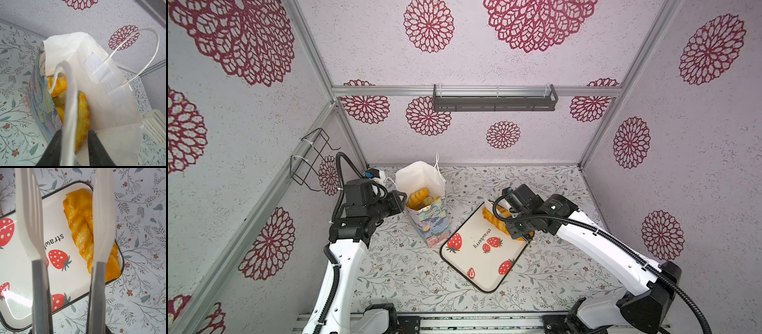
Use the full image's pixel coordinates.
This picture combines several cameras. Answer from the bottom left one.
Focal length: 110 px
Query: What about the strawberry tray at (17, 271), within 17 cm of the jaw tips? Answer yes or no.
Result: no
